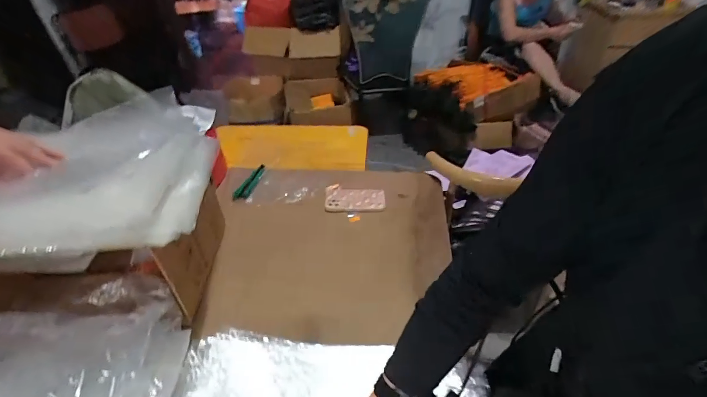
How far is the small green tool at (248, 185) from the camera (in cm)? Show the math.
Edge pixels: (265, 166), (233, 200)
Actual span across the line of sight ≈ 13.8 cm
Span in the image = √((265 − 233)² + (200 − 166)²) = 47 px
Focal length ≈ 350 px
Distance = focal length × actual span ÷ span in the image = 350 × 13.8 ÷ 47 = 102.8 cm
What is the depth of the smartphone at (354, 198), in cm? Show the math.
Edge pixels: (325, 198), (385, 198)
Actual span across the line of sight ≈ 16.5 cm
Span in the image = 385 − 325 = 60 px
Distance = focal length × actual span ÷ span in the image = 350 × 16.5 ÷ 60 = 96.2 cm
